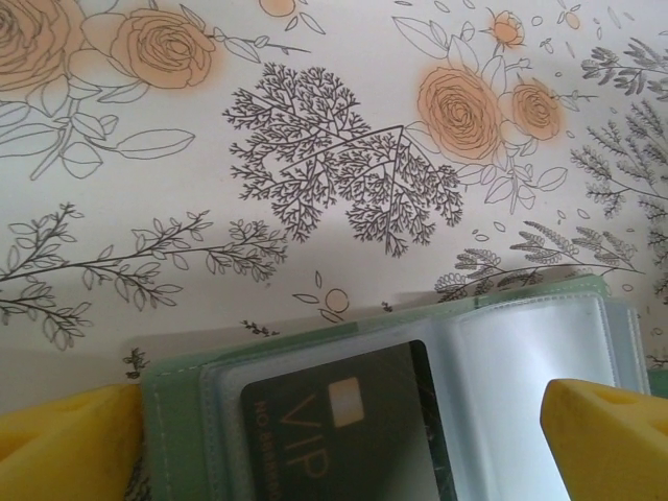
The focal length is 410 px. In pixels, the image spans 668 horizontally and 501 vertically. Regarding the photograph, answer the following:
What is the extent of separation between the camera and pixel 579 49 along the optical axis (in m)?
0.20

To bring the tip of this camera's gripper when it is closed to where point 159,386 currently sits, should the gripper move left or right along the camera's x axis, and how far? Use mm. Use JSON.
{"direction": "left", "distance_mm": 43}

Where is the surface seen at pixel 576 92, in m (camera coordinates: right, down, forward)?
(0.111, -0.074, 0.187)

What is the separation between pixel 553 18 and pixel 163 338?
219 millimetres

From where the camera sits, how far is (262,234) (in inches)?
4.66

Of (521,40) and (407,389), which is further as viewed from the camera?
(521,40)

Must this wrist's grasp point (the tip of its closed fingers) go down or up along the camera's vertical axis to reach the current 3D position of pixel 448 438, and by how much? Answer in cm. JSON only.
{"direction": "down", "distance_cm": 1.9}

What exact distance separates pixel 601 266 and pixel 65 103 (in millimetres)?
198

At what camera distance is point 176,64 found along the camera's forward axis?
4.70 inches

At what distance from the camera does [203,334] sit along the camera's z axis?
0.11m

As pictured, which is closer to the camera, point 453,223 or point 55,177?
point 55,177

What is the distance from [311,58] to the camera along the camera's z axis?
0.14 metres

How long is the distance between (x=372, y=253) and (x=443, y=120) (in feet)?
0.20

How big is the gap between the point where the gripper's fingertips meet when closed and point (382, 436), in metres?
0.02

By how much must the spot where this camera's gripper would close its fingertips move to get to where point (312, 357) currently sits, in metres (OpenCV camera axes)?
(-0.008, -0.007, 0.010)

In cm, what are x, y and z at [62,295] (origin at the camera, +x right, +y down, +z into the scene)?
(-6.6, 1.1, 9.7)

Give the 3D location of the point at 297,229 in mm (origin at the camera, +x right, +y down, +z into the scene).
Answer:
(-12, -7, 123)

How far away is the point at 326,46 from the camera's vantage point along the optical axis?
0.14 m

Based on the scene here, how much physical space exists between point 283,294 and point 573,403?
75 mm

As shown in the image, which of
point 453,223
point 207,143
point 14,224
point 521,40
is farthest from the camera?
point 521,40

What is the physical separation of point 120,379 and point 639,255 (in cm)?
20.6

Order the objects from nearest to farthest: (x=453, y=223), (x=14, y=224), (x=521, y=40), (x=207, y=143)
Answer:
(x=14, y=224) < (x=207, y=143) < (x=453, y=223) < (x=521, y=40)

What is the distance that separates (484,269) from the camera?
0.15 m

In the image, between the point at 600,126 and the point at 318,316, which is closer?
the point at 318,316

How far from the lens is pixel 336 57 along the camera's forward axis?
14.1 cm

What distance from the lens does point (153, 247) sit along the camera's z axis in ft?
0.35

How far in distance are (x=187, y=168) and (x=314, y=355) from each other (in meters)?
0.06
